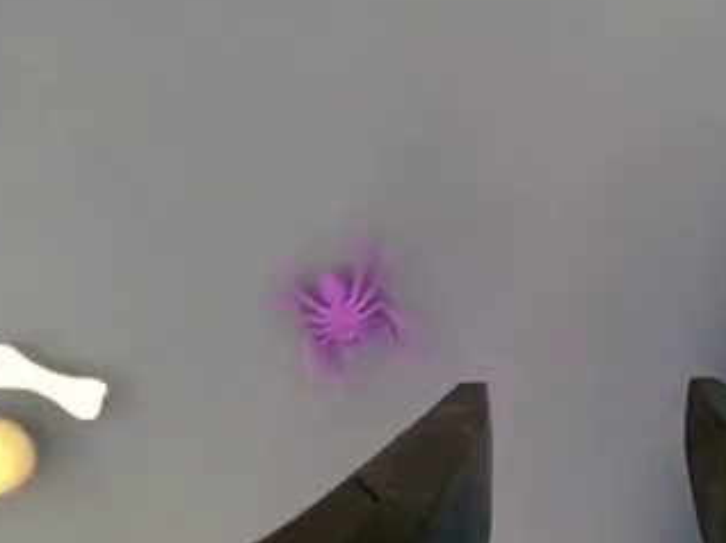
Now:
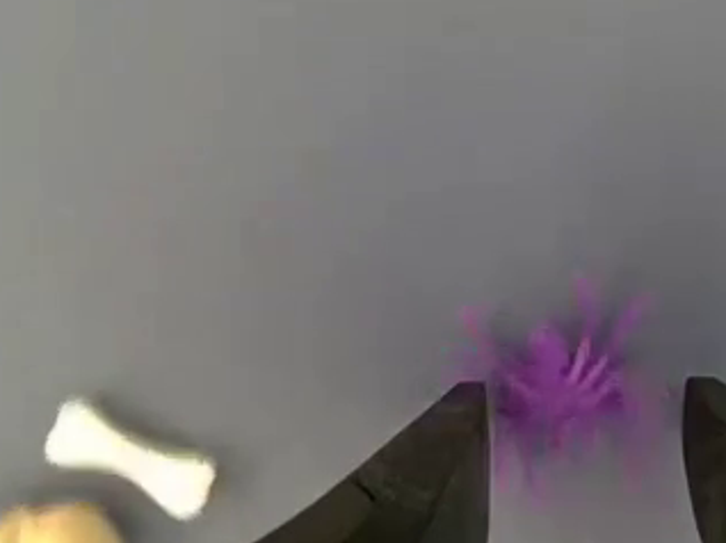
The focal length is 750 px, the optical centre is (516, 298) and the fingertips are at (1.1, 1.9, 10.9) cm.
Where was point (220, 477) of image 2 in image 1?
[111, 392]
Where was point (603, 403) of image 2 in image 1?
[368, 319]
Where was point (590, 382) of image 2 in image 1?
[360, 306]
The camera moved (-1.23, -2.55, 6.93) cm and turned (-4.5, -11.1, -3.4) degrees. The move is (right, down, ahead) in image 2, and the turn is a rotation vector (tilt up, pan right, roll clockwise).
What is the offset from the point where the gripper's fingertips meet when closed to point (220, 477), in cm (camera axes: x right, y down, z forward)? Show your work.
Same point in image 1: (111, 392)
Lens distortion: small
With the camera's turn undone = (111, 392) rotated by (4.5, 11.1, 3.4) degrees = (282, 309)
Disparity in y = 309 − 477 = -168 px
Pixels from centre = 309 − 298 = 11 px
Depth = (focal length × move down − pixels from centre × move ahead) ÷ disparity = (750 × (-2.55) − 11 × 6.93) ÷ (-168) = (-1912.5 − 76.23) ÷ (-168) = -1988.73 ÷ (-168) = 11.8 cm
Right of the camera = (x − centre x) × depth ÷ focal length = (220 − 516) × 11.8 ÷ 750 = -4.7 cm
Down from the camera = (y − centre y) × depth ÷ focal length = (477 − 298) × 11.8 ÷ 750 = 2.8 cm
From the fingertips = (right, down, depth) − fingertips = (-4.7, 2.8, 11.8) − (1.1, 1.9, 10.9) = (-5.8, 0.9, 0.9) cm
Between the fingers? no
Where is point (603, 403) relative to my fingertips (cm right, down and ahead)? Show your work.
Same point in image 1: (368, 319)
Lens distortion: small
With the camera's turn undone = (368, 319) rotated by (4.5, 11.1, 3.4) degrees = (516, 256)
Disparity in y = 256 − 403 = -147 px
Pixels from centre = 256 − 298 = -42 px
Depth = (focal length × move down − pixels from centre × move ahead) ÷ disparity = (750 × (-2.55) − (-42) × 6.93) ÷ (-147) = (-1912.5 − (-291.06)) ÷ (-147) = -1621.44 ÷ (-147) = 11.0 cm
Right of the camera = (x − centre x) × depth ÷ focal length = (603 − 516) × 11.0 ÷ 750 = 1.3 cm
Down from the camera = (y − centre y) × depth ÷ focal length = (403 − 298) × 11.0 ÷ 750 = 1.5 cm
From the fingertips = (right, down, depth) − fingertips = (1.3, 1.5, 11.0) − (1.1, 1.9, 10.9) = (0.2, -0.4, 0.1) cm
Between the fingers? yes
